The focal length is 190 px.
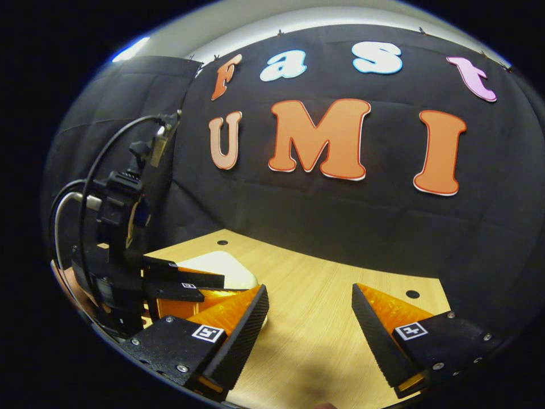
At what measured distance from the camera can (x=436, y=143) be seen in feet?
1.110

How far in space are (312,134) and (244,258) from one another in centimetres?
57.3

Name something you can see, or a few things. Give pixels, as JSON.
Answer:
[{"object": "cream shell", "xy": [222, 270]}]

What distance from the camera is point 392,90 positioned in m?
0.367

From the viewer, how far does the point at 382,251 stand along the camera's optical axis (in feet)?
1.703

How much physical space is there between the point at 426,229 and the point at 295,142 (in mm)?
548

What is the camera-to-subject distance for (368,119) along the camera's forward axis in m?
0.441

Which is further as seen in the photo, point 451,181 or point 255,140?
point 255,140

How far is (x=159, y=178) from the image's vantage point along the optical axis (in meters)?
0.892

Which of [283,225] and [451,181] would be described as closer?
[451,181]

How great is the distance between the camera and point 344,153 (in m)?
0.511

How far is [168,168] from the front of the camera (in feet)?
3.158

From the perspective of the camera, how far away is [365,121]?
44.8 cm

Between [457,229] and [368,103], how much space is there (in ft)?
1.777

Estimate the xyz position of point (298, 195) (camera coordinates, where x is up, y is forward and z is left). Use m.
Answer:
(0.036, 0.646, -0.091)

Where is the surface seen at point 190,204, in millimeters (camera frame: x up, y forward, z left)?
(5, 1039, 506)

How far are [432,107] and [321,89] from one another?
1.252ft

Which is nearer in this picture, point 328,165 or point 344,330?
point 344,330
